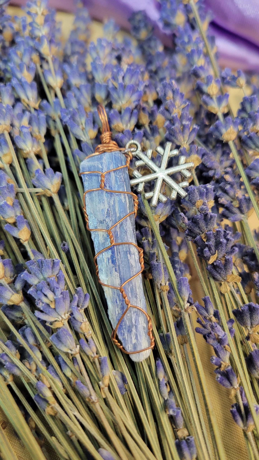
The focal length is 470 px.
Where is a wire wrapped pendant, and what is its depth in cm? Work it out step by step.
Location: (116, 243)
Edge pixels: (98, 107), (135, 359)
Size in pixels = √((135 − 98)² + (359 − 107)²) = 255 px
Actual size ≈ 6.6 cm
Depth = focal length × actual size ÷ size in pixels = 470 × 6.6 ÷ 255 = 12.2 cm
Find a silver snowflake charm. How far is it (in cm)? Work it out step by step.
Location: (160, 172)
Edge pixels: (126, 144), (186, 194)
Size in pixels = √((186 − 126)² + (194 − 144)²) = 78 px
Actual size ≈ 2.1 cm
Depth = focal length × actual size ÷ size in pixels = 470 × 2.1 ÷ 78 = 12.7 cm
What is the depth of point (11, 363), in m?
0.109
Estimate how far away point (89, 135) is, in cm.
13.9
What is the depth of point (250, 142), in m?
0.137
